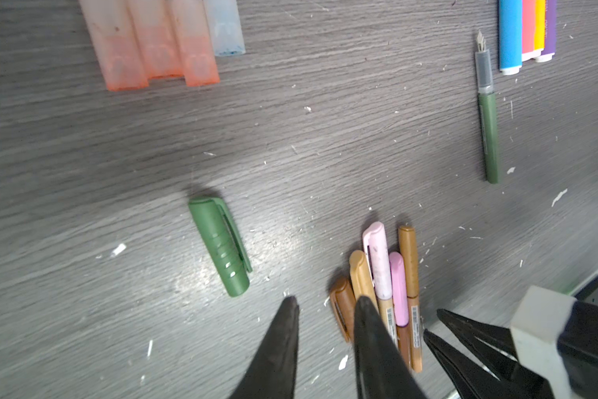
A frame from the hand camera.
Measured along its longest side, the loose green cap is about 58 mm.
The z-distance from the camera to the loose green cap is 140 mm.
